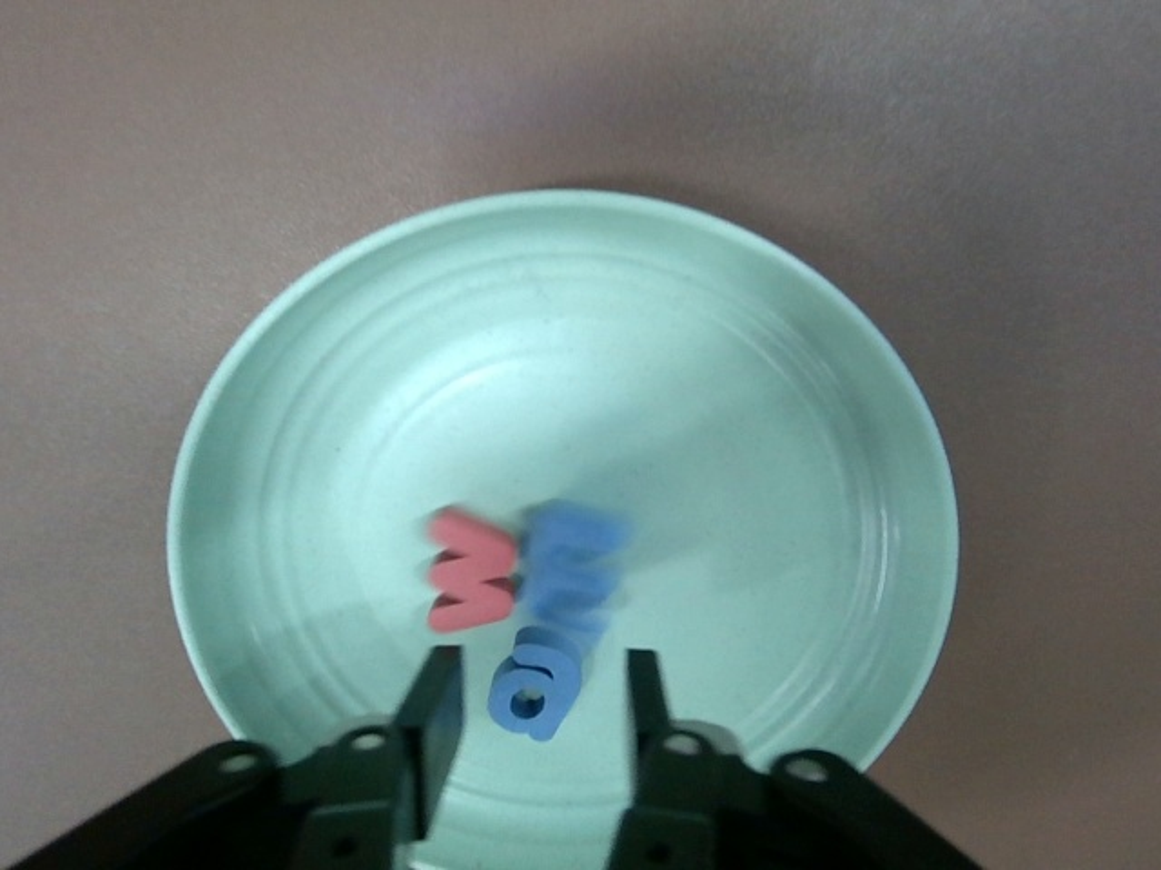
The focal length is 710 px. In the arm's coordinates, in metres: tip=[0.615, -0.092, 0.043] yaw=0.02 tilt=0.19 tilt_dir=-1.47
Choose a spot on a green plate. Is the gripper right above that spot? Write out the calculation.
Green plate: pixel (514, 352)
Going straight down, the gripper lands at: (548, 616)
Gap right in the image ≈ -0.005 m
Gap up in the image ≈ 0.077 m
Image right, in the arm's axes = (cos(yaw), sin(yaw)) = (cos(0.02), sin(0.02)) = (1.000, 0.020)
Image up, in the arm's axes = (-sin(yaw), cos(yaw)) = (-0.020, 1.000)
Move = gap right × image right + gap up × image up = -0.005 × (1.000, 0.020) + 0.077 × (-0.020, 1.000) = (-0.007, 0.077) m
Goal = tip + move = (0.615, -0.092) + (-0.007, 0.077) = (0.608, -0.015) m
Length of the move = √((-0.007)² + 0.077²) = 0.077 m
Lined up (within 0.02 m)? 0.077 ≥ 0.02, so no
